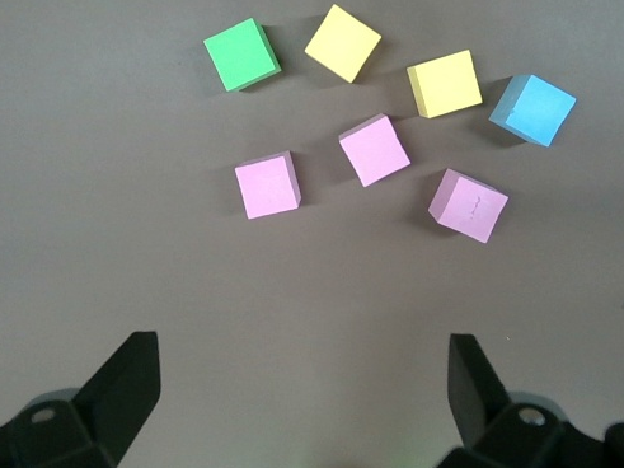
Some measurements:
Which vertical direction in the frame gets the pink block at (371, 145) over to the yellow block at (343, 42)?
A: down B: up

B

in the photo, which way should the gripper shift sideways to get in line with the pink block at (371, 145)?
A: right B: left

A

With fingertips that can travel 290mm in a straight line, would the gripper fail to reach the pink cube at (270, 188)?
A: Yes B: No

A

Please indicate whether the yellow block at (343, 42) is to the left or right of the robot's gripper in the image.
A: left B: right

B

